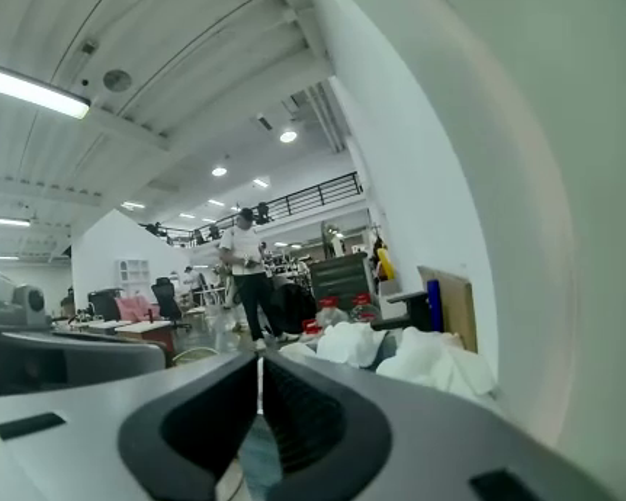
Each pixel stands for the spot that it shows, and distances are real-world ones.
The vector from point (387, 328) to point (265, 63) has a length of 7.2 feet.
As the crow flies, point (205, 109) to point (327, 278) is 6.8 feet.
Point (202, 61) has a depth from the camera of 4.3 feet.
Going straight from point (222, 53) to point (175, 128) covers 3.5 feet.
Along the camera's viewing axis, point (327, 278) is 6.3 feet out.
